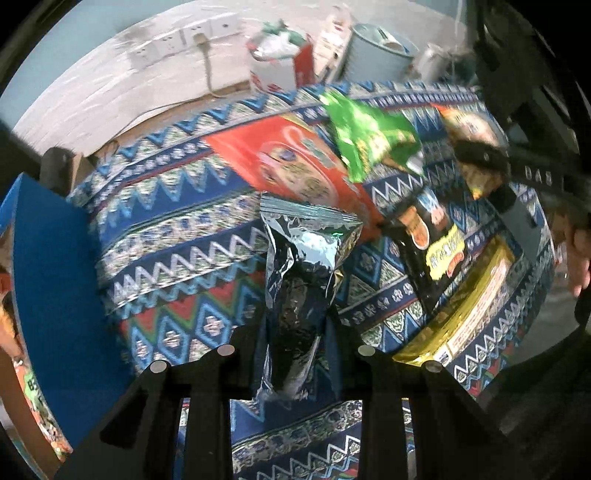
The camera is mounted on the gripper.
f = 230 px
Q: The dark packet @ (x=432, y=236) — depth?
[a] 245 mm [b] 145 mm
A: b
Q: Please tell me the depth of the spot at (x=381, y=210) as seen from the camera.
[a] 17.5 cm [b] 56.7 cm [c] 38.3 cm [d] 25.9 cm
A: a
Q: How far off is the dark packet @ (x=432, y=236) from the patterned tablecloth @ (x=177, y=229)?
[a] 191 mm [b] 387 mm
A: a
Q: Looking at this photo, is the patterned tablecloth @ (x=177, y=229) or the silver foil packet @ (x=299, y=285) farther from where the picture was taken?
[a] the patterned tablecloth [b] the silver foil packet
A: a
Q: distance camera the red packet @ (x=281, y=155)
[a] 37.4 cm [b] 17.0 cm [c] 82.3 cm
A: b
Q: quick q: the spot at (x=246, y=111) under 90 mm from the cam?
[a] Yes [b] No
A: b
